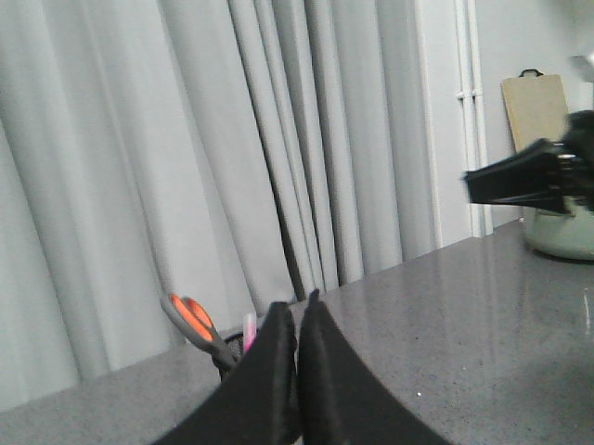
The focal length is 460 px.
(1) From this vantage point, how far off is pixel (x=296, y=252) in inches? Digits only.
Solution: 33.2
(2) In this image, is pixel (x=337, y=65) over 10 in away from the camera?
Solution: yes
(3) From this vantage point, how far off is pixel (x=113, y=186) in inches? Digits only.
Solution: 25.9
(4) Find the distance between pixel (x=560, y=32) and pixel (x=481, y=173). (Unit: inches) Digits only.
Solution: 47.0
